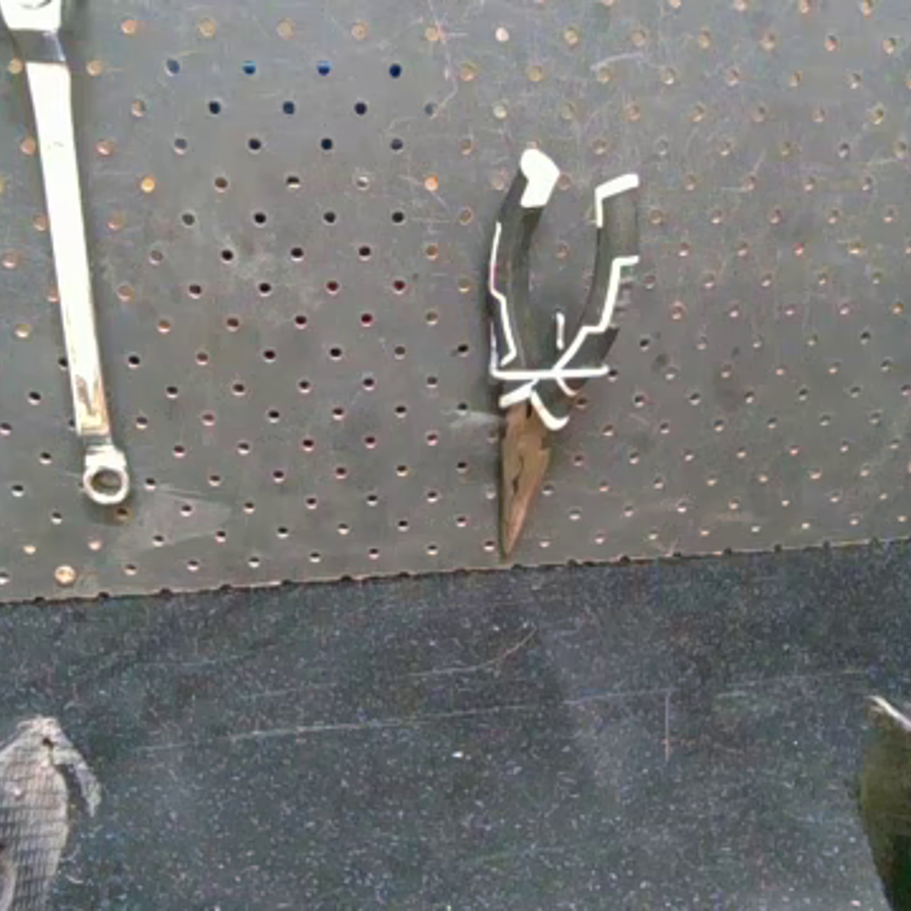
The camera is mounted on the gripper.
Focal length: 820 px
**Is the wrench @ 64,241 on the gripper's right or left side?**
Left.

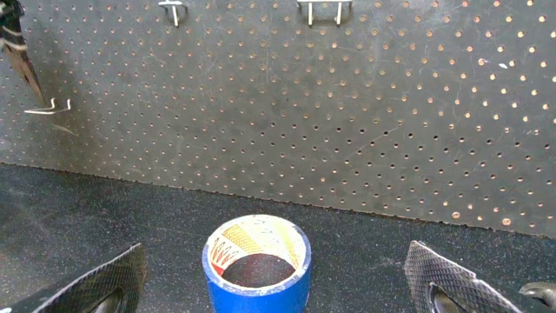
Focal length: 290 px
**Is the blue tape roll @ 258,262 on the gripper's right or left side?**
Left.

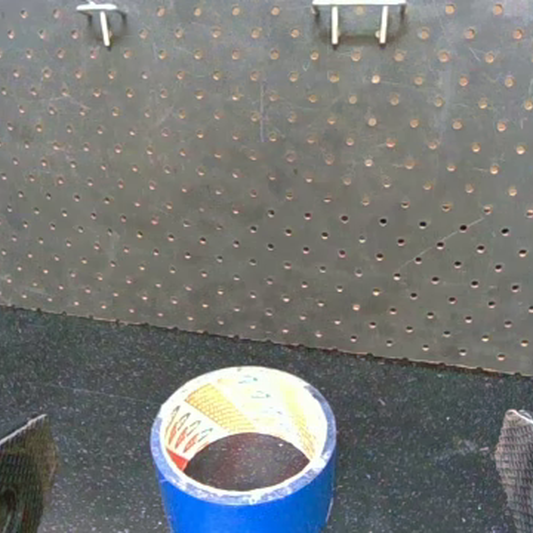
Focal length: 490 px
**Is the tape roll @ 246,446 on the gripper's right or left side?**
Left.

